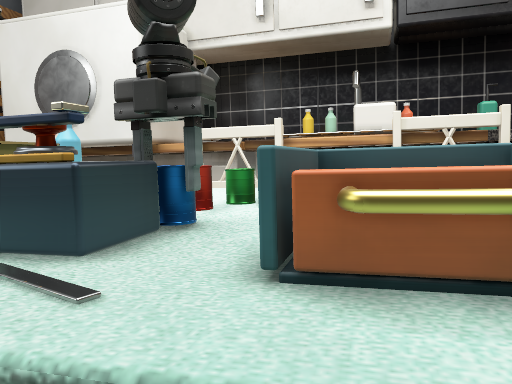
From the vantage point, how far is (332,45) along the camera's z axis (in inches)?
102.96

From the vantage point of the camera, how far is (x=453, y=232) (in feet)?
0.730

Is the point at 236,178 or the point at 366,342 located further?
the point at 236,178

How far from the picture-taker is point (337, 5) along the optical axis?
92.51 inches

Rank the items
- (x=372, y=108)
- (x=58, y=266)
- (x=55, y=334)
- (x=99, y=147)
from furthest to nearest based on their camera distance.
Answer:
(x=99, y=147) → (x=372, y=108) → (x=58, y=266) → (x=55, y=334)

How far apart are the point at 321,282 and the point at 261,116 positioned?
9.174 ft

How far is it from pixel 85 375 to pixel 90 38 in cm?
235.7

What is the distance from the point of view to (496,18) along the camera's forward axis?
2.183m

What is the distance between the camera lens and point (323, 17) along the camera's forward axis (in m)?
2.377

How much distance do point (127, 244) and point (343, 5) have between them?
2333 mm

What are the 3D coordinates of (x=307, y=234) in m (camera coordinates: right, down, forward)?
(0.031, 0.026, 0.245)

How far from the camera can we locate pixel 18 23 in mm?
2303

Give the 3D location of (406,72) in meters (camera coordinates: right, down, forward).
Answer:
(0.986, -0.783, 2.678)

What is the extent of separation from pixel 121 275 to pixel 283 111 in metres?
2.736

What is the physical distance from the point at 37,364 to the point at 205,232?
0.927 ft

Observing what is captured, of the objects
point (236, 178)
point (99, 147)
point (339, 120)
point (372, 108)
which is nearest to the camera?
point (236, 178)

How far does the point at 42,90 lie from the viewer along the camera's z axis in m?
2.271

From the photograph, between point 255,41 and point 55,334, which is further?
point 255,41

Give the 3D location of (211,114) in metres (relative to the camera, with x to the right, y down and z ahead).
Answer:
(-0.052, -0.091, 0.481)

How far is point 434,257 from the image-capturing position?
22.6 centimetres

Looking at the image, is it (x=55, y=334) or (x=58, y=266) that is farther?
(x=58, y=266)

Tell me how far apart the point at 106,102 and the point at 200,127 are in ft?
6.245

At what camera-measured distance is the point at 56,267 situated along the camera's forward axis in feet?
1.019
